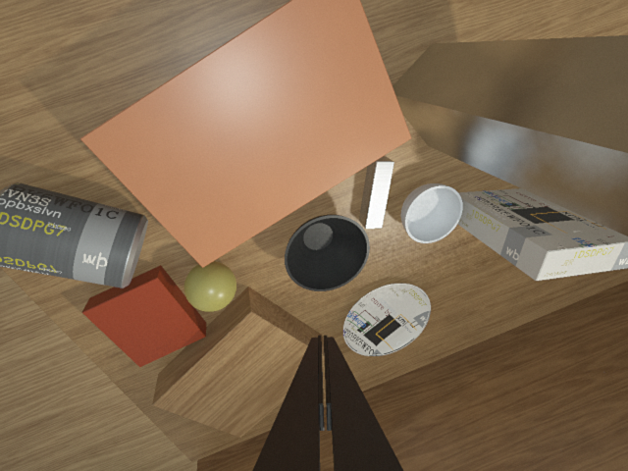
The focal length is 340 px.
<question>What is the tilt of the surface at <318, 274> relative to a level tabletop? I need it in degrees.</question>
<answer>59°</answer>
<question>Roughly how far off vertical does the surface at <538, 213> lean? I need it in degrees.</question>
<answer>0°</answer>
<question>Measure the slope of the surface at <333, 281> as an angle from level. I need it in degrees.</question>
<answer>67°</answer>
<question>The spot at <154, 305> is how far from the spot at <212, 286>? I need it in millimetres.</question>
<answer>79 mm</answer>
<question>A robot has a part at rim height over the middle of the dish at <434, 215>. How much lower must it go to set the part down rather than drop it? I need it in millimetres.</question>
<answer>30 mm</answer>
